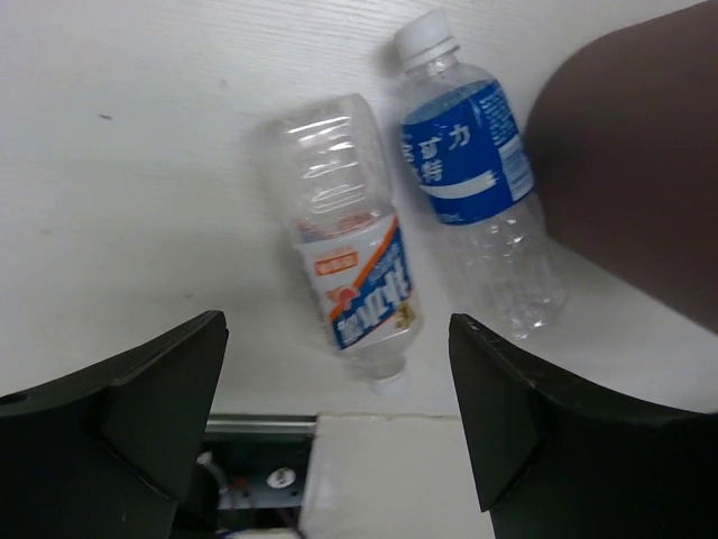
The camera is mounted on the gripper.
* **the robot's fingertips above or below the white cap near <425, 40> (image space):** Below.
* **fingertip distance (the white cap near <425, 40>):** 0.168 metres.
